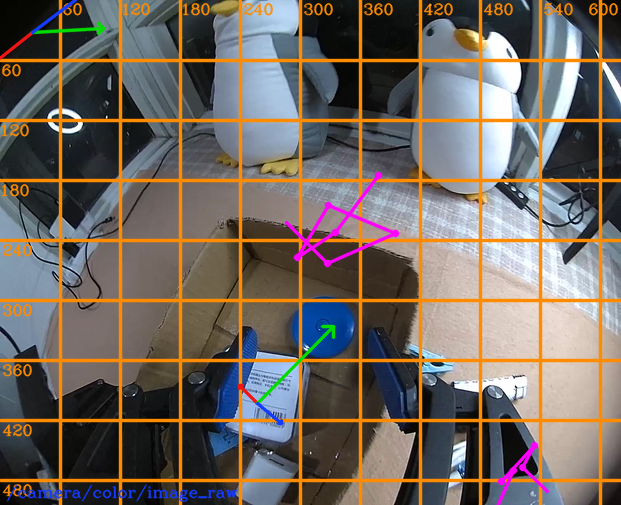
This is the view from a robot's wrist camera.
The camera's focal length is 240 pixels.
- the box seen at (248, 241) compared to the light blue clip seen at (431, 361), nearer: the light blue clip
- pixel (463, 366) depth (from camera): 0.162 metres
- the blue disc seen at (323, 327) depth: 0.181 metres
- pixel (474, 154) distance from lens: 0.179 metres
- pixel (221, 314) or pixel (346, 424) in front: pixel (346, 424)
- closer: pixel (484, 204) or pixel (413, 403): pixel (413, 403)
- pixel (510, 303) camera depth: 0.175 metres
